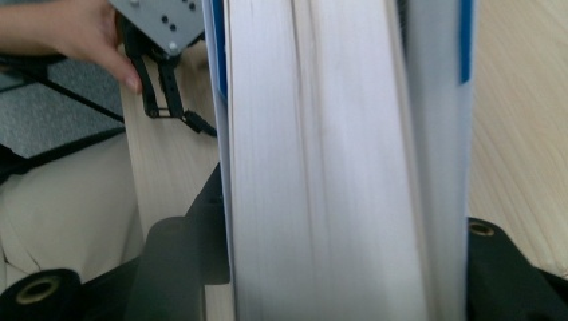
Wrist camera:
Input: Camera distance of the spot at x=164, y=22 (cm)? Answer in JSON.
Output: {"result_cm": 20.9}
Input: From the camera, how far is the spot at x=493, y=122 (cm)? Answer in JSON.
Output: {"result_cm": 29.9}
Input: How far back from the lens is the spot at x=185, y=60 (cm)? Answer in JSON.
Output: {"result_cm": 33.8}
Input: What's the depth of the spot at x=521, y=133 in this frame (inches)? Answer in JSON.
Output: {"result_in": 11.6}
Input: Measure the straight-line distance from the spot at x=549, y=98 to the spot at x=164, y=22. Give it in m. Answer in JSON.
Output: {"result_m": 0.377}
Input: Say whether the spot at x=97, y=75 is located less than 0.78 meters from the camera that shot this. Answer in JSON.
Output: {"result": false}
